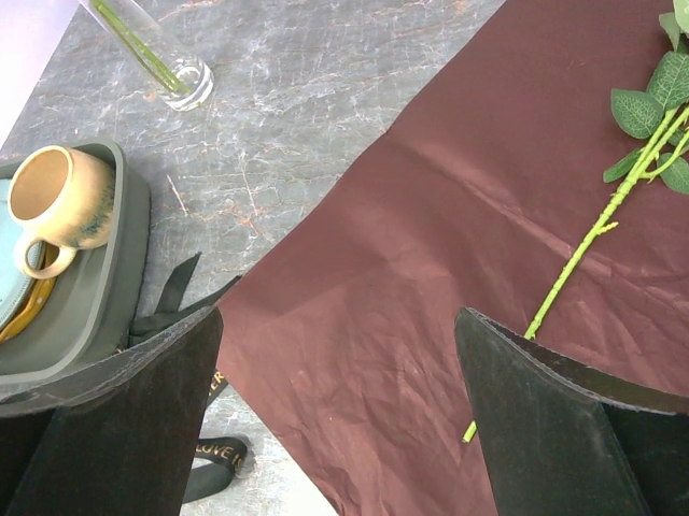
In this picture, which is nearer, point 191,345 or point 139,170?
point 191,345

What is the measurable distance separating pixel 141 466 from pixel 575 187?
0.340 meters

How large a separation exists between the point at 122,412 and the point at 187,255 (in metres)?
0.374

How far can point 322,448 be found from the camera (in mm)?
325

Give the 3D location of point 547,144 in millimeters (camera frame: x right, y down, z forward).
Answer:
(169, -94, 343)

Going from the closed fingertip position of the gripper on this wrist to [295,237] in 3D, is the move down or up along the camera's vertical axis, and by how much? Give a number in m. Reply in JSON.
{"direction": "up", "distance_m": 0.041}

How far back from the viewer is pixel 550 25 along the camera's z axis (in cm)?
37.9

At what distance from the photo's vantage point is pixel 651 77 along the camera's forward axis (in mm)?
317

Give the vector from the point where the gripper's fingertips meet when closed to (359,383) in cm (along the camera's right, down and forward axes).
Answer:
(1.5, 7.8, 18.3)

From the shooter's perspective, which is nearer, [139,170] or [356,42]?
[356,42]

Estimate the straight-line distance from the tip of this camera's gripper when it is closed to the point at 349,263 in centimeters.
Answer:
21.8

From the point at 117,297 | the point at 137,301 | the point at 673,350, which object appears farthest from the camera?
the point at 137,301

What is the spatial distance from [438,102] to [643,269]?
0.219 metres

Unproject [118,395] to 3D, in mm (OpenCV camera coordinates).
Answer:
(-44, 27, 81)

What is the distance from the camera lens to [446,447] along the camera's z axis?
0.299 m

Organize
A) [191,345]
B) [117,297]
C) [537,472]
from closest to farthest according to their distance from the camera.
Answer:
[537,472], [191,345], [117,297]

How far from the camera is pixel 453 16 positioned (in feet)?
1.376

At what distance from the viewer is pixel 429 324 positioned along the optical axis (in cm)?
33.0

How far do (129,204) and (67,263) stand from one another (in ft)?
0.340

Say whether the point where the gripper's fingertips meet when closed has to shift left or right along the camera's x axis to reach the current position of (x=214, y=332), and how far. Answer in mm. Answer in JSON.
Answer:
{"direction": "left", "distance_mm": 41}

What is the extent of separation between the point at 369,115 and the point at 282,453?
31.8 cm

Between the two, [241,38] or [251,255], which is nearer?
[251,255]

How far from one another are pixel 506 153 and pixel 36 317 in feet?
1.722

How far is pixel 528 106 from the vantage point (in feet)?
1.181

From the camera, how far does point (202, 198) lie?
455mm

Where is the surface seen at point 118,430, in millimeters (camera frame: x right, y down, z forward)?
(-44, 34, 82)

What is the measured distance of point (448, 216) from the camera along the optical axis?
35.2 centimetres
